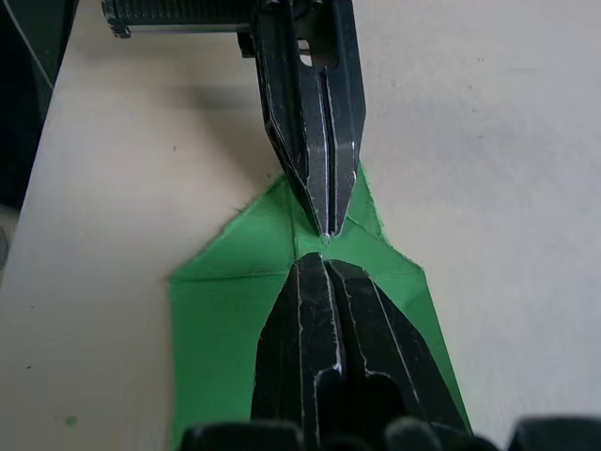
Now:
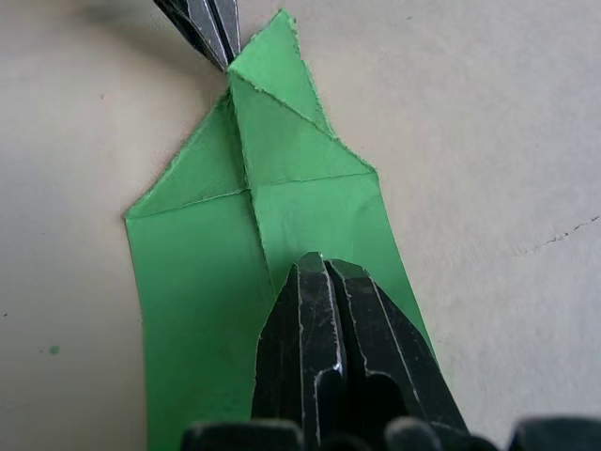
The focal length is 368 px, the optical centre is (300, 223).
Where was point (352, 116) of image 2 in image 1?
[411, 238]
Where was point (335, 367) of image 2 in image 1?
on the gripper
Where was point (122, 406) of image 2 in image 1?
out of view
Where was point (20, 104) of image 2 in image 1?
[98, 148]
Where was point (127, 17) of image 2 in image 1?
[216, 88]
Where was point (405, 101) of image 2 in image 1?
[461, 234]
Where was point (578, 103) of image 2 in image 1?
out of view
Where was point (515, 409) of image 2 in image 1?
out of view
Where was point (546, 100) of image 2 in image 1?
[591, 264]
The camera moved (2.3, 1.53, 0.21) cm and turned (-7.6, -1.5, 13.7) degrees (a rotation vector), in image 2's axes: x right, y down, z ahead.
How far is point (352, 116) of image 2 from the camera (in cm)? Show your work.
Match in image 1: (411, 238)
Lens distortion: small
With the camera's turn undone = (411, 238) rotated by (7.6, 1.5, -13.7) degrees = (417, 161)
Parallax in x = 417 - 352 = 65 px
Pixels from centre = 417 - 300 = 117 px
Depth = (focal length · move right - pixels from centre · move ahead) / parallax = (368 · 2.3 - 117 · 0.21) / 65 = (846.4 - 24.57) / 65 = 821.83 / 65 = 12.6 cm
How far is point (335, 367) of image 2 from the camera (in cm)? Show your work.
Match in image 1: it moves with the camera, so can't triangulate
Estimated depth ≈ 5.8 cm
